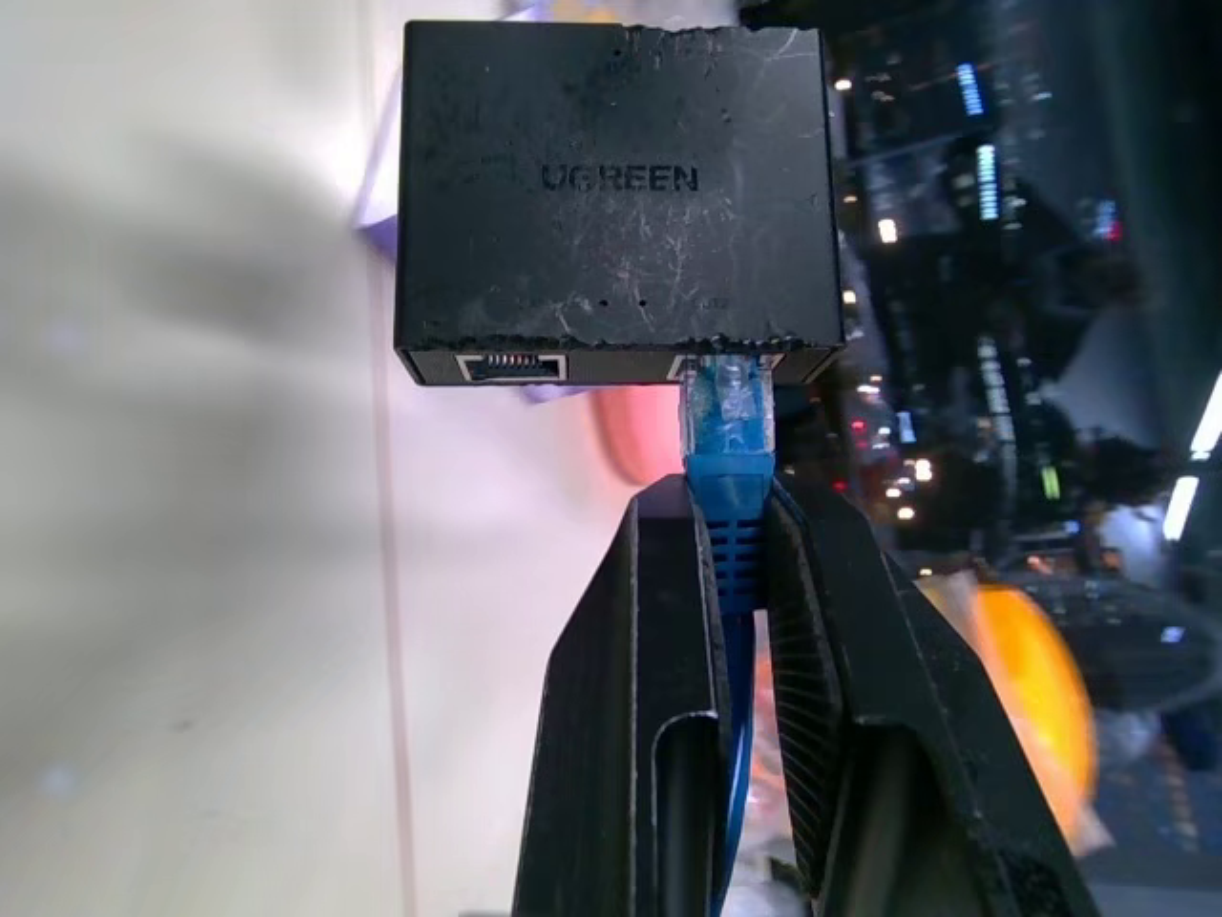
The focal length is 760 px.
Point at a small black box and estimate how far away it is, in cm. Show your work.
Pixel: (617, 190)
Endpoints: (400, 202), (831, 202)
Apparent size = 831 - 400 = 431 px
Actual size ~ 5.4 cm
Distance from the camera = focal length * actual size / apparent size = 760 * 5.4 / 431 = 9.5 cm
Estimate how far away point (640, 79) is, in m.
0.098
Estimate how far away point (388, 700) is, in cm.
25.5
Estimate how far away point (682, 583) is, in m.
0.071
